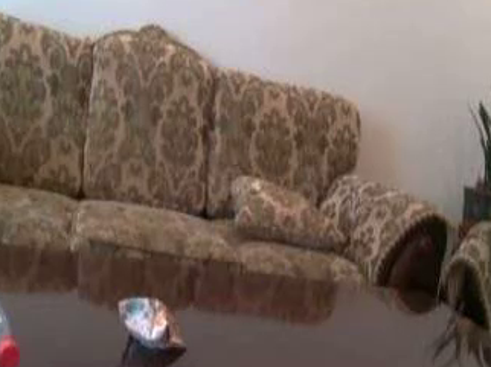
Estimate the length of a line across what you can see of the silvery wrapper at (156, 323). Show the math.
Physical size ≈ 8.0 cm
Endpoints: (124, 323), (177, 323)
Size in pixels = 177 − 124 = 53 px
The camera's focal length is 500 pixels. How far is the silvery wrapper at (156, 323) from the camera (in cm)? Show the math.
Distance from the camera = focal length × physical size ÷ size in pixels = 500 × 8.0 ÷ 53 = 75.5 cm
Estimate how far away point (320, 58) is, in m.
2.483
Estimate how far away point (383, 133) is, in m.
2.618
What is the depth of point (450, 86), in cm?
267.6
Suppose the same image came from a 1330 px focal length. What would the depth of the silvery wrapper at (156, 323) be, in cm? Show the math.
Distance from the camera = focal length × physical size ÷ size in pixels = 1330 × 8.0 ÷ 53 = 200.8 cm
